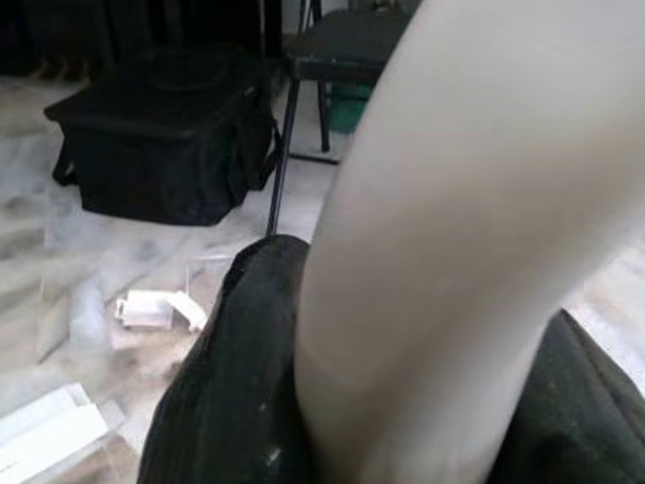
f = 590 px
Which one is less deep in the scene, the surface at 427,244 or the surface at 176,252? The surface at 427,244.
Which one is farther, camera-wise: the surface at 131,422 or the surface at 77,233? The surface at 77,233.
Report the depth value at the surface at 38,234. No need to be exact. Approx. 47 in.
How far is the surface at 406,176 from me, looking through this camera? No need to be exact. Approx. 3 in.
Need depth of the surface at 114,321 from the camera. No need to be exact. Approx. 40 in.
